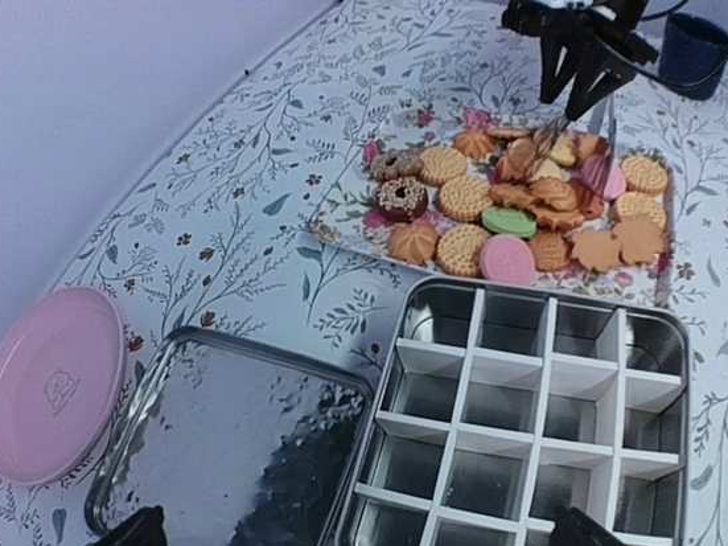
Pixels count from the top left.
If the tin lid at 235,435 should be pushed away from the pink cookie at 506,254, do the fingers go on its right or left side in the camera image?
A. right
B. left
A.
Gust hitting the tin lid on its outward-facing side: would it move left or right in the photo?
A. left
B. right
B.
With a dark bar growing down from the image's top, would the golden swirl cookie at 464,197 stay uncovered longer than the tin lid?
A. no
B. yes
A.
